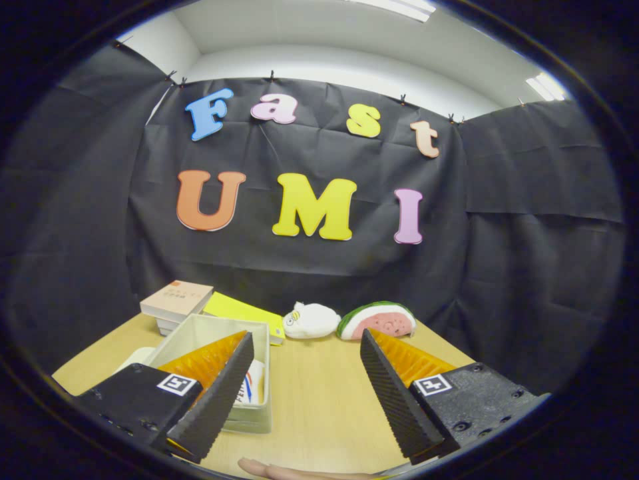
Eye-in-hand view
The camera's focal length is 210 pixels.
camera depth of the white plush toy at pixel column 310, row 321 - 23.7 inches
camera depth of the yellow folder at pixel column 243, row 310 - 23.9 inches
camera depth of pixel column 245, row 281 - 33.8 inches
